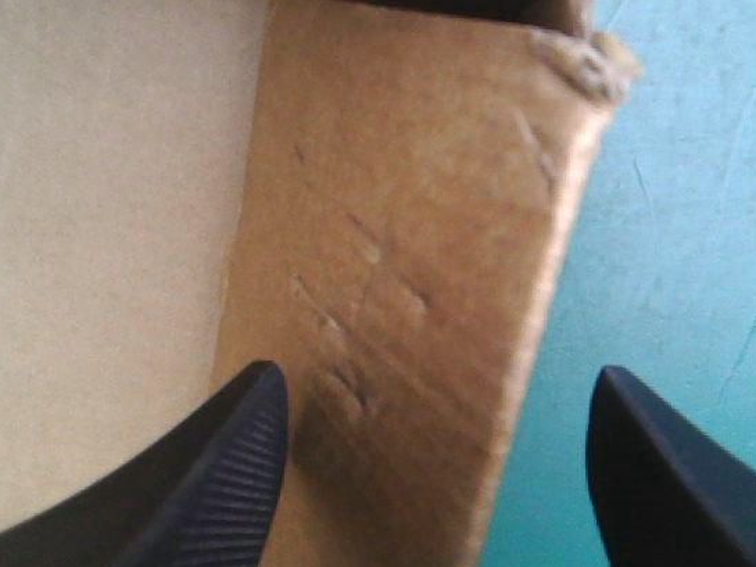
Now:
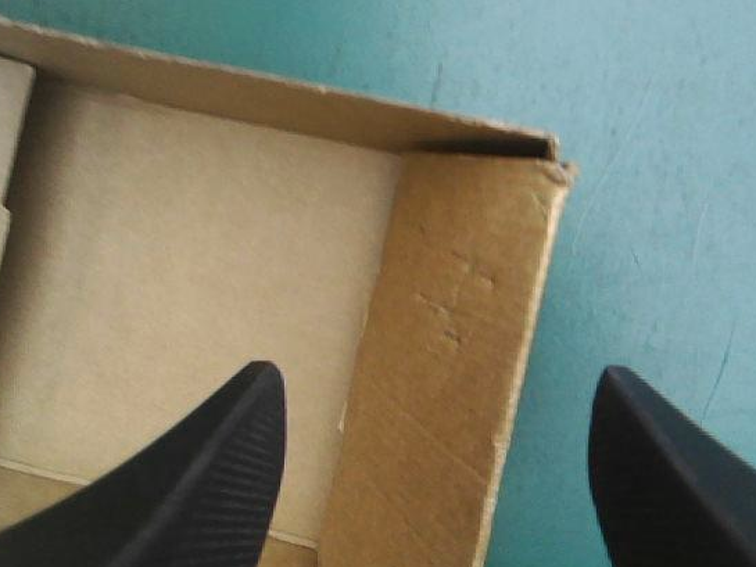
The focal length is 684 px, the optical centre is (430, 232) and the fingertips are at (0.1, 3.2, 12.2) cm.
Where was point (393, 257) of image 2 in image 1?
[257, 192]
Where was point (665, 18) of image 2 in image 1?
out of view
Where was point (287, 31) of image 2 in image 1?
out of view
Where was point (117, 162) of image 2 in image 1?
out of view
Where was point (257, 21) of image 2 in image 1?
out of view
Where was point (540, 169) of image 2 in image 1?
[542, 57]
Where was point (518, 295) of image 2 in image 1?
[479, 357]
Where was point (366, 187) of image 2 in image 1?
[200, 50]
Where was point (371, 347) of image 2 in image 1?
[229, 339]
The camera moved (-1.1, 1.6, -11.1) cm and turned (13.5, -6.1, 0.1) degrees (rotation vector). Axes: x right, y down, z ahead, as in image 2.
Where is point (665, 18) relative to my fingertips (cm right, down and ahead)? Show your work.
In image 1: out of view, so can't triangulate
Depth by eye ~ 28.9 cm
Right of the camera = (x - centre x) * depth / focal length = (665 - 430) * 28.9 / 684 = 9.9 cm
Down from the camera = (y - centre y) * depth / focal length = (18 - 232) * 28.9 / 684 = -9.0 cm
Offset = (right, down, depth) - fingertips = (9.9, -9.0, 28.9) - (0.1, 3.2, 12.2) = (9.8, -12.2, 16.7) cm
Would the fingertips close on that exact spot? no
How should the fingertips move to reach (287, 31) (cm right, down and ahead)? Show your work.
In image 1: out of view, so can't triangulate
Depth by eye ~ 30.4 cm
Right of the camera = (x - centre x) * depth / focal length = (287 - 430) * 30.4 / 684 = -6.4 cm
Down from the camera = (y - centre y) * depth / focal length = (31 - 232) * 30.4 / 684 = -8.9 cm
Offset = (right, down, depth) - fingertips = (-6.4, -8.9, 30.4) - (0.1, 3.2, 12.2) = (-6.5, -12.1, 18.2) cm
Would the fingertips close on that exact spot? no
